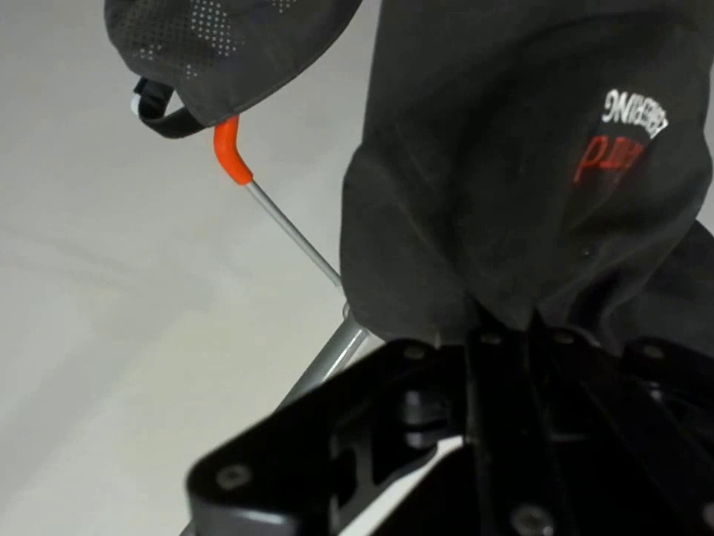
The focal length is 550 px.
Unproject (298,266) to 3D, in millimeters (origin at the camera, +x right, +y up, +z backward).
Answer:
(-79, 3, -755)

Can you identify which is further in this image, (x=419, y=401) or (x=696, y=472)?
(x=419, y=401)

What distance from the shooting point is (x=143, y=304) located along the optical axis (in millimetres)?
744

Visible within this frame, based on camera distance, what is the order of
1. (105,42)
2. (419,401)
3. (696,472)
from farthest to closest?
(105,42), (419,401), (696,472)

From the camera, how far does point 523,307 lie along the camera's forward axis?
14.1 centimetres

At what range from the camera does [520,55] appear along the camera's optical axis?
0.501 feet

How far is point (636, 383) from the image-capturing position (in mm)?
99

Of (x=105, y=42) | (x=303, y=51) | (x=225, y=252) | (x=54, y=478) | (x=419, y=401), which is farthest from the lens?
(x=105, y=42)

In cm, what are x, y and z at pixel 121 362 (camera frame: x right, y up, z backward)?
(-29.0, -11.8, -70.4)

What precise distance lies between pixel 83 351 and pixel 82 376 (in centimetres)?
3.3

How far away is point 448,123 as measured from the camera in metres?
0.158

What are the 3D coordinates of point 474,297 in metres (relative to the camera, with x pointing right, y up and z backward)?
(0.032, -0.008, -0.147)

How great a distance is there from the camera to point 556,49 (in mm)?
149

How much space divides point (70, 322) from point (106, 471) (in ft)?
0.674

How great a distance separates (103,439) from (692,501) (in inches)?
27.62

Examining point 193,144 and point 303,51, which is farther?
point 193,144

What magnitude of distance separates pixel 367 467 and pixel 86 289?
74.3 cm

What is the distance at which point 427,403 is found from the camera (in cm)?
12.1

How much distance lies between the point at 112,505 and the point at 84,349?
19.8 cm

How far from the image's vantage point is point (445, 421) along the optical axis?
12.4 cm

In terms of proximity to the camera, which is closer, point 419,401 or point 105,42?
point 419,401

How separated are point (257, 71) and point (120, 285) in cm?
50.2

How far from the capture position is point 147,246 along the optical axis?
78.9 cm
